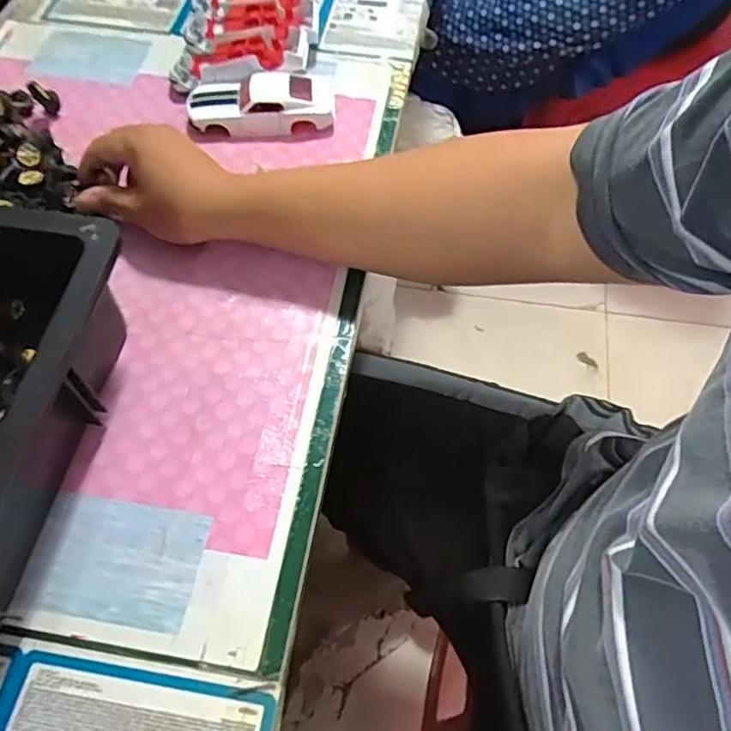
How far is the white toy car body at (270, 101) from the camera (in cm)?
53.6
